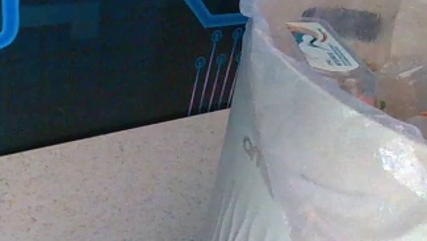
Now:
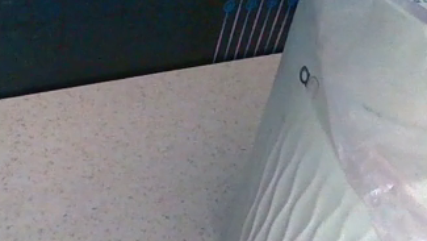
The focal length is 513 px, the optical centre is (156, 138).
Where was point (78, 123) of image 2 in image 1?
[59, 179]
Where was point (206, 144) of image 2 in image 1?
[183, 195]
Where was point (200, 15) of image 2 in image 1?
[173, 72]
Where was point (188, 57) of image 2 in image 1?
[164, 111]
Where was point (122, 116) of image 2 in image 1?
[102, 171]
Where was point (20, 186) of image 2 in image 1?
out of view
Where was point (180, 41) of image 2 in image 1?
[155, 97]
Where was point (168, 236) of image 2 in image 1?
out of view
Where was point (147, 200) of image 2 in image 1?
out of view
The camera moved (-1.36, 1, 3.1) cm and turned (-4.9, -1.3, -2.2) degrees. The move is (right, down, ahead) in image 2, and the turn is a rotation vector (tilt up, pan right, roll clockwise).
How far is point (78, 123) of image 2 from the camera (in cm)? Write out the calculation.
Match in image 1: (59, 179)
Lens distortion: small
With the camera's turn undone = (59, 179) rotated by (4.9, 1.3, 2.2) degrees = (71, 131)
Shift in y = 131 − 123 = 8 px, too small to triangulate
Estimated depth ≈ 58.2 cm
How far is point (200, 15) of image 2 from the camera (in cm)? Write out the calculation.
Match in image 1: (173, 72)
Lens distortion: small
With the camera's turn undone = (173, 72) rotated by (4.9, 1.3, 2.2) degrees = (188, 28)
Shift in y = 28 − 15 = 13 px
Pixels from centre = 28 − 138 = -110 px
Depth = (focal length × move down − pixels from centre × move ahead) ÷ shift = (513 × 1 − (-110) × 3.1) ÷ 13 = (513 − (-341)) ÷ 13 = 854 ÷ 13 = 65.7 cm
